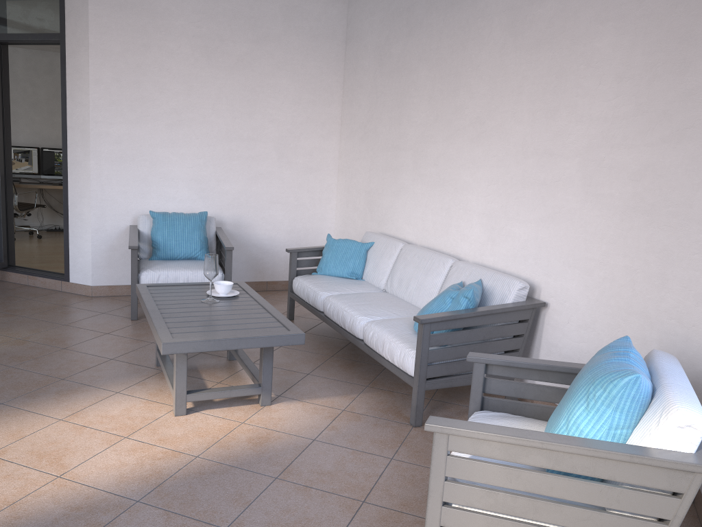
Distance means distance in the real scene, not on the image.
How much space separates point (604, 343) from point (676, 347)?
408 millimetres

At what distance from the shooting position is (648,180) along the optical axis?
2.82 meters

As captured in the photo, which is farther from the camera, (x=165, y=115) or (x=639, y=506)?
(x=165, y=115)

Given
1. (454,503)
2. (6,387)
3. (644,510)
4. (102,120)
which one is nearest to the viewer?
(644,510)

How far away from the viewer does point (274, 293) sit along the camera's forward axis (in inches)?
235

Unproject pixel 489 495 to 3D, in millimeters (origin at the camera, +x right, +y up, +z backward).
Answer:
(419, -700, -1833)

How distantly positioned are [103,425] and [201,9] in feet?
12.5

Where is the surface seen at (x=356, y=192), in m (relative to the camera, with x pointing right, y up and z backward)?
(0.05, 0.67, -5.71)

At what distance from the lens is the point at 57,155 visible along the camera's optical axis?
9.26 meters

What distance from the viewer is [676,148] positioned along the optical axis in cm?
269

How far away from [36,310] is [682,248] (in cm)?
456

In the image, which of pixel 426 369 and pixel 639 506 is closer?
pixel 639 506

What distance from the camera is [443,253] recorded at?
14.4 ft

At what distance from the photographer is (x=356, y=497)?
2511 mm

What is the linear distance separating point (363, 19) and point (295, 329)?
11.5 ft

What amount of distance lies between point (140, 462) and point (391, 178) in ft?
10.3

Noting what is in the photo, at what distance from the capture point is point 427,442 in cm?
305

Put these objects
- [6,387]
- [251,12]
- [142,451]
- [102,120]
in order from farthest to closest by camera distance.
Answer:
[251,12], [102,120], [6,387], [142,451]

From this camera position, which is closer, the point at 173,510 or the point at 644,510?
the point at 644,510

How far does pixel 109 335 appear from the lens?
4359mm

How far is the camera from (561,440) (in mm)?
1750

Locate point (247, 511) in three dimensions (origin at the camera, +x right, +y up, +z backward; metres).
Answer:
(-0.40, -0.97, -2.37)

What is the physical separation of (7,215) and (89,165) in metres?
1.20
